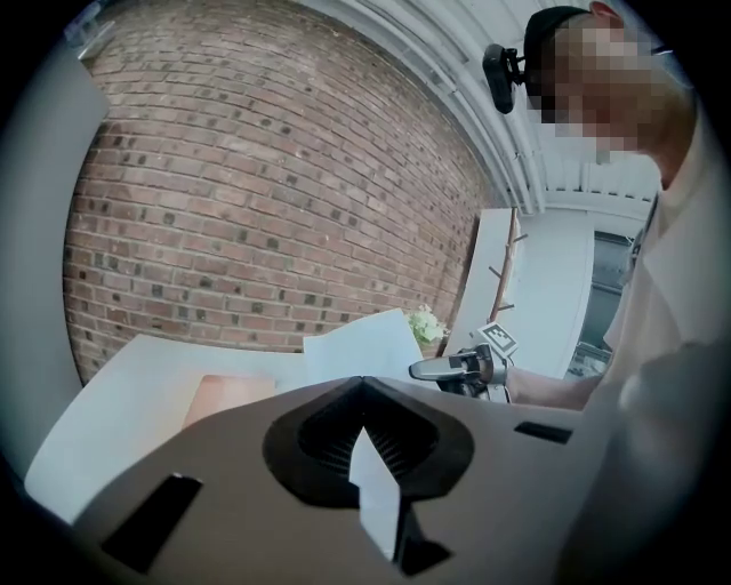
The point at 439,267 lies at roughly 1083 millimetres from the camera.
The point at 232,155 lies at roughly 393 millimetres from the camera.
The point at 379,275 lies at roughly 831 millimetres from the camera.
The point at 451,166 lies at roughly 963 millimetres from the camera.
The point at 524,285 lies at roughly 1527 millimetres from the camera.
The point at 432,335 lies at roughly 529 millimetres from the camera.
